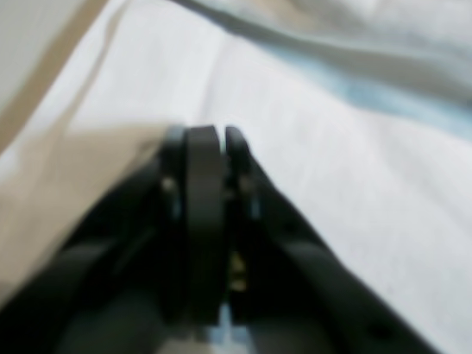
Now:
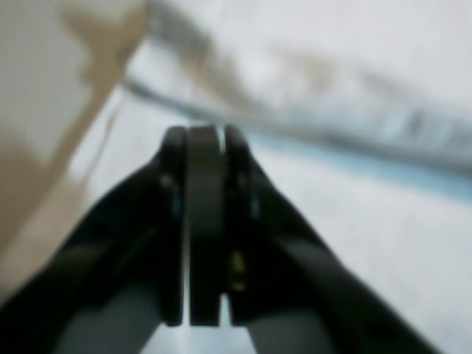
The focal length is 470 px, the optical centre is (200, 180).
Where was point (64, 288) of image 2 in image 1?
on the gripper
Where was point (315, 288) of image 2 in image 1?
on the gripper
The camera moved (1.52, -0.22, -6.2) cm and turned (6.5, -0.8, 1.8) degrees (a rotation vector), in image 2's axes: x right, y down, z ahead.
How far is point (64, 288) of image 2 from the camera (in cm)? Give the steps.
Same point in image 1: it moves with the camera, so can't triangulate
Depth by eye ≈ 7.0 cm
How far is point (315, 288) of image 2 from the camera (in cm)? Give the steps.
Same point in image 1: it moves with the camera, so can't triangulate
Depth by eye ≈ 7.0 cm
